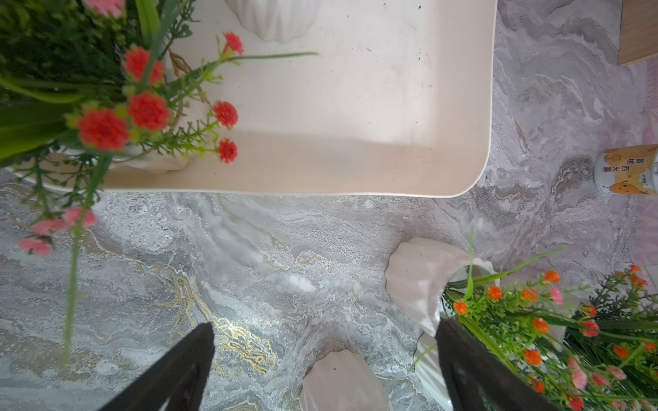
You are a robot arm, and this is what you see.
Query: Checking: how far is the spot at pixel <317, 269> from my camera right now in centimeters? No need to be exact.
Result: 26 centimeters.
Query: How much distance lies between the spot at pixel <565, 117> and the spot at pixel <317, 269>, point to point in centimeters? No need to be exact.
Result: 45 centimeters.
Query: Kindly provide the distance between the spot at pixel <472, 123> and the spot at pixel <247, 320>. Use centimeters. No need to be exact.
Result: 30 centimeters.
Query: What's the distance to the spot at pixel <565, 117> from the camera position in centimeters? No need to be exact.
Result: 37 centimeters.
Query: How far apart, point to point, are the spot at pixel <329, 125> and the spot at pixel <323, 252> in centimeters? No need to be exact.
Result: 13 centimeters.
Query: Tell me if the spot at pixel <247, 320> is beyond 50 centimeters from the camera.
Result: No.
Query: Where along the depth axis is the spot at pixel <87, 369>, counting from the camera in centimeters? No need to be exact.
Result: 20 centimeters.
Query: What depth would a depth sensor at the camera report for the spot at pixel <329, 125> in centimeters? No need to be exact.
Result: 25 centimeters.
